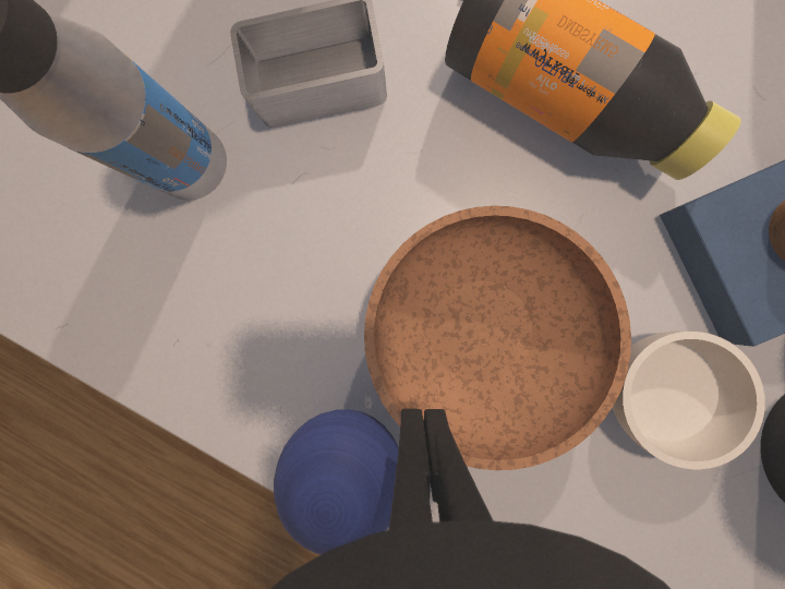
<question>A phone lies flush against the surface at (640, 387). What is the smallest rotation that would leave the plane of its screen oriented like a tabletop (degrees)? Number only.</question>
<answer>0</answer>
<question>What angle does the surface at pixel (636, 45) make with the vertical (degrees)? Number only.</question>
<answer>85</answer>
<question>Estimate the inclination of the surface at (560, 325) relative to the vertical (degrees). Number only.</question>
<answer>56</answer>
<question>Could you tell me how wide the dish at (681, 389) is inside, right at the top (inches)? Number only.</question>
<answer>2.1</answer>
